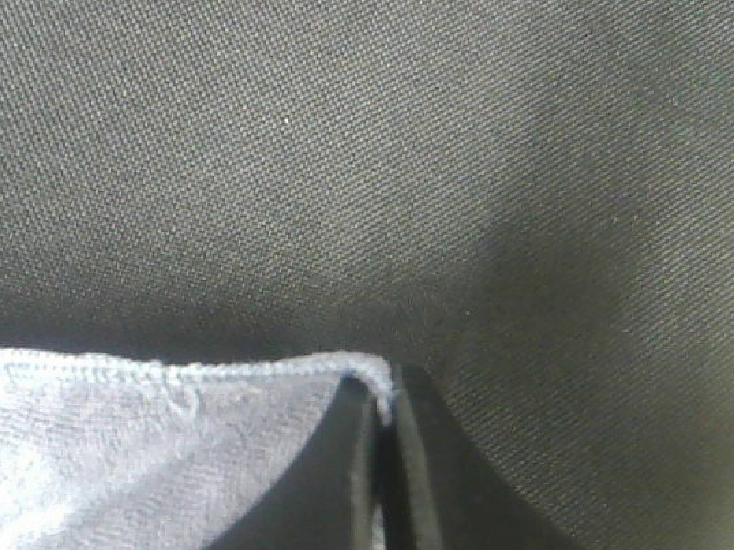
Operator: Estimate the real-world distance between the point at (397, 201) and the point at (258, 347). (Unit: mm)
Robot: 56
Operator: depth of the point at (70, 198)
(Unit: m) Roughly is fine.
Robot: 0.18
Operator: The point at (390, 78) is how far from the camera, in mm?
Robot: 193
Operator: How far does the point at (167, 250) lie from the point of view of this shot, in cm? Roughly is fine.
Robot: 18
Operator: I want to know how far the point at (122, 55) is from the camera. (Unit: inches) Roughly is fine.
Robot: 7
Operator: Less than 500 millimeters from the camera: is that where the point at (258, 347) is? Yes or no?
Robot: yes
